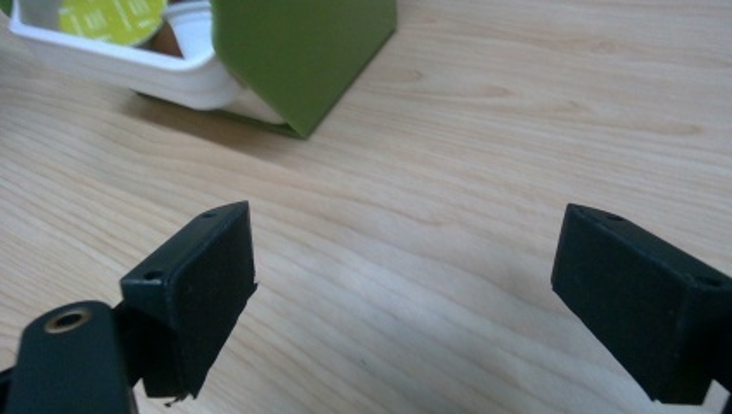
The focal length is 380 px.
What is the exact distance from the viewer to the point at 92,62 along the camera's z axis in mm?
160

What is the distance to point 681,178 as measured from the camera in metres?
0.153

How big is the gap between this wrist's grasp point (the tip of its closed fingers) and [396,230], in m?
0.042

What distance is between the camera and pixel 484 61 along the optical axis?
0.220 metres

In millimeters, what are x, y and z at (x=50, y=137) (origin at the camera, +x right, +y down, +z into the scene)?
(-190, -42, 225)

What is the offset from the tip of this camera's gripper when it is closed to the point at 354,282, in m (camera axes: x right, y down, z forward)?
(-0.013, 0.022, 0.030)

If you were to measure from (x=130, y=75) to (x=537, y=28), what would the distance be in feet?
0.749

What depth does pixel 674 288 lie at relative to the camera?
62 millimetres

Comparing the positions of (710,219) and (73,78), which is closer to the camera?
(710,219)

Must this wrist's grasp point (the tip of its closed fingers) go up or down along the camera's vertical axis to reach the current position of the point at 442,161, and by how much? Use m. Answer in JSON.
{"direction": "up", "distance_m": 0.028}

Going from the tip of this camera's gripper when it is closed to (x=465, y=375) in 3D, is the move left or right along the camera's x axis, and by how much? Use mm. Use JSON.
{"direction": "right", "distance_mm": 23}

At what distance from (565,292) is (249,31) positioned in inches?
5.23

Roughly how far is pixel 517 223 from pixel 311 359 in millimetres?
94

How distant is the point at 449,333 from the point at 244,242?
7.7cm

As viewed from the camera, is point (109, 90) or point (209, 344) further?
point (109, 90)

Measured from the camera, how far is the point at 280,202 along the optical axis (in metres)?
0.171

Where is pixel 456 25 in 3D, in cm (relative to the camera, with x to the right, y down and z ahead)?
(6.1, -12.2, 25.0)

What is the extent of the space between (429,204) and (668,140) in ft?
0.368

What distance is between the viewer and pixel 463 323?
0.420 feet

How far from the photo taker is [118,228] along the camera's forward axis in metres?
0.174

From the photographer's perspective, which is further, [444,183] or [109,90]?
[109,90]

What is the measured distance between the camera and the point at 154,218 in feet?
0.574

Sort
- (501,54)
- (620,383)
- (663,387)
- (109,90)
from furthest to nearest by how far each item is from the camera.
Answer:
(109,90) > (501,54) > (620,383) > (663,387)

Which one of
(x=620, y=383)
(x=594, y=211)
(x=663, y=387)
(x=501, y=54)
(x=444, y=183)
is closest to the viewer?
(x=663, y=387)

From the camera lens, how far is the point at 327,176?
178 millimetres

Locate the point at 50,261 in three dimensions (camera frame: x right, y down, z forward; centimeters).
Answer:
(-14.0, 2.4, 16.6)

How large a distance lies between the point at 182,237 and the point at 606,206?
0.153 m
